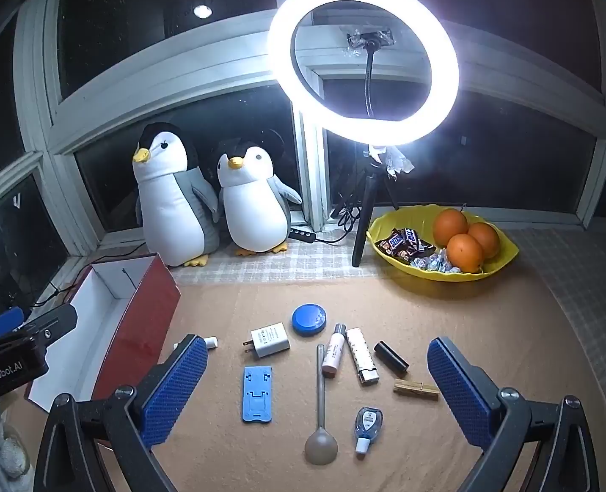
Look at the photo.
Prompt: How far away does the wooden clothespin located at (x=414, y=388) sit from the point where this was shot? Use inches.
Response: 10.4 in

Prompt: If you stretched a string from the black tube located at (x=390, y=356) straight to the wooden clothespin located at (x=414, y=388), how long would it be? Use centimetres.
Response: 5.6 cm

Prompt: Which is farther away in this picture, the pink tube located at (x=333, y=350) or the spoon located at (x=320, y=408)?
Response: The pink tube

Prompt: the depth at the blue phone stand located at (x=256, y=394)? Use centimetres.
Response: 29.2 cm

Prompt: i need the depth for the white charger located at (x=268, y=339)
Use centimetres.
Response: 34.1 cm

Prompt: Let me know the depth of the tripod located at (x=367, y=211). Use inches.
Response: 17.6 in

